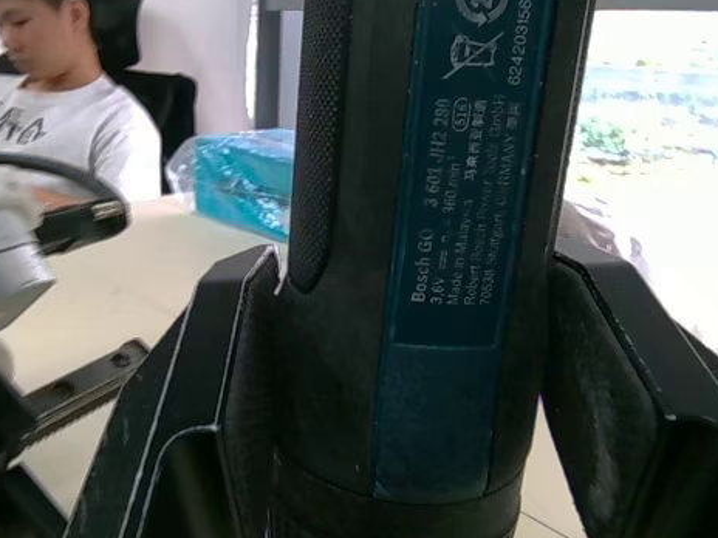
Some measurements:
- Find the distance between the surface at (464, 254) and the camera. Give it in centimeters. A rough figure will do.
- The depth is 7 centimeters.
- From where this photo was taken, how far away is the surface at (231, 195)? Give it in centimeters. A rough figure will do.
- Roughly 67 centimeters.
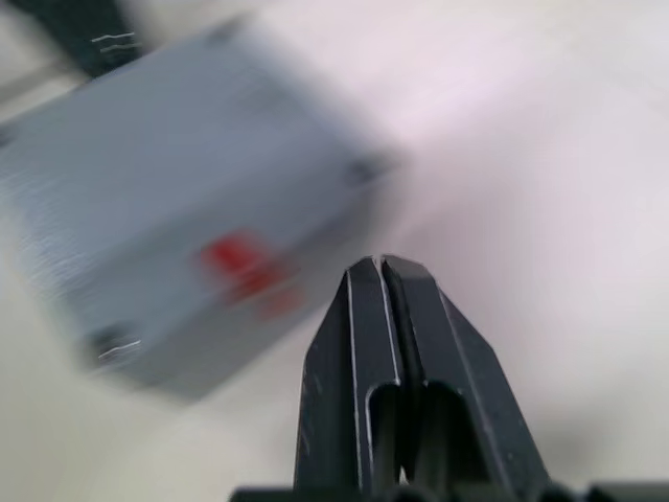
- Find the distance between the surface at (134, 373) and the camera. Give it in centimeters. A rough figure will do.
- The depth is 8 centimeters.
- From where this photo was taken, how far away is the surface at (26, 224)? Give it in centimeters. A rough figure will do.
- Roughly 9 centimeters.
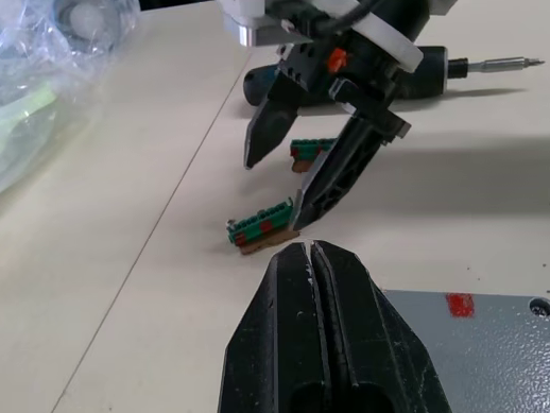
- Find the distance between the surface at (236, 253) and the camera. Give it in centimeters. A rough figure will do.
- The depth is 27 centimeters.
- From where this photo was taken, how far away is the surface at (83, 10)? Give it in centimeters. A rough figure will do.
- Roughly 48 centimeters.
